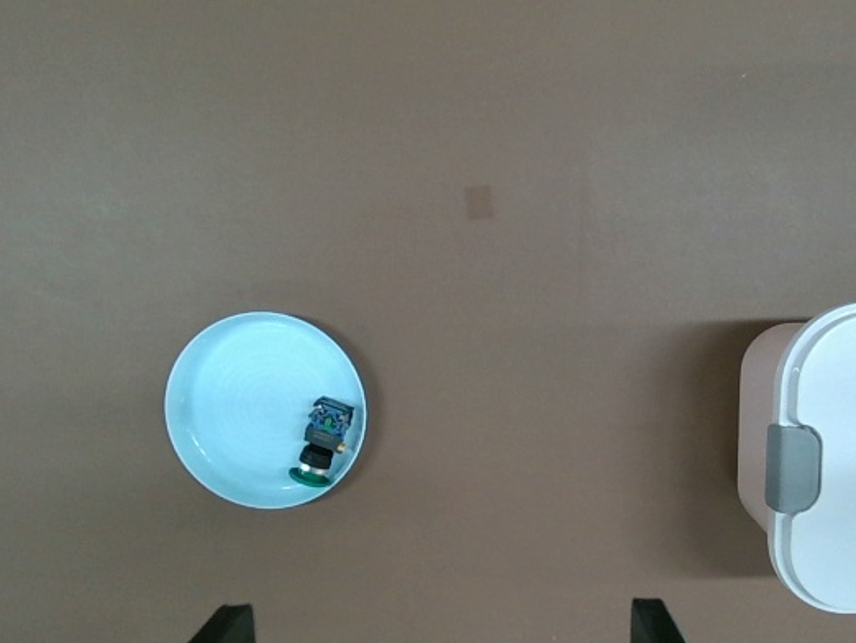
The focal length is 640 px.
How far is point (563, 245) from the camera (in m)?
0.582
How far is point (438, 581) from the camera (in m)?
0.625
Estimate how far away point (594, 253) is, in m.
0.583
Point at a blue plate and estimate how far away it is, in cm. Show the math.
Location: (250, 374)
Edge pixels: (193, 339), (337, 482)
Span in pixels = sqrt((337 - 193)^2 + (482 - 339)^2) = 203 px
Real span ≈ 18.6 cm
Depth = focal length * real span / span in pixels = 640 * 18.6 / 203 = 58.6 cm
